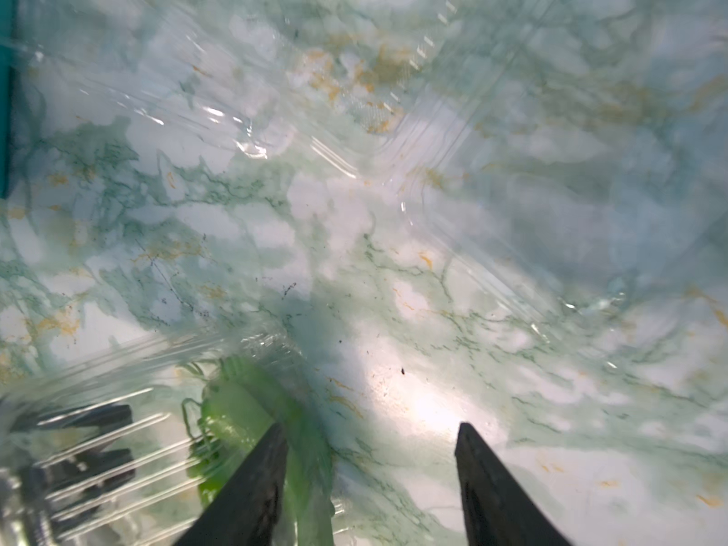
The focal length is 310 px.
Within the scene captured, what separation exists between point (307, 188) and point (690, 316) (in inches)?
7.59

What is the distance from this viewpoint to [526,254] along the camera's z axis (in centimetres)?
15.2

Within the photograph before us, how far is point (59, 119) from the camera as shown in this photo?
0.228 metres

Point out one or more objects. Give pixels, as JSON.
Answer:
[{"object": "peppers", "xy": [240, 411]}]

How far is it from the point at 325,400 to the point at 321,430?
0.063ft

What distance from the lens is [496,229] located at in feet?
0.505

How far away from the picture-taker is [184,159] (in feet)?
0.655

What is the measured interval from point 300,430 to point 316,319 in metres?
0.059

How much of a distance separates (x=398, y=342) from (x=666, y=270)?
0.126m

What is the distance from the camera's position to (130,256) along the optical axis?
0.222 m

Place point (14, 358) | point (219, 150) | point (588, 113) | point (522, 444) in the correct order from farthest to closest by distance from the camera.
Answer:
point (14, 358) > point (219, 150) > point (522, 444) > point (588, 113)

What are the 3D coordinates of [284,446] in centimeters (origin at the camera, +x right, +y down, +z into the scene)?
(-2.5, 5.0, 9.5)

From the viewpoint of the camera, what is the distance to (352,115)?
167 mm

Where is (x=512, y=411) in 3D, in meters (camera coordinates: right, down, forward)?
(0.077, 0.067, 0.162)

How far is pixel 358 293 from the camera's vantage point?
0.582 feet

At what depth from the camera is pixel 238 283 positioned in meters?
0.199

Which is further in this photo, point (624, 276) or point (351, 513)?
point (351, 513)

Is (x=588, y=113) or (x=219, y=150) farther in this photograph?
(x=219, y=150)
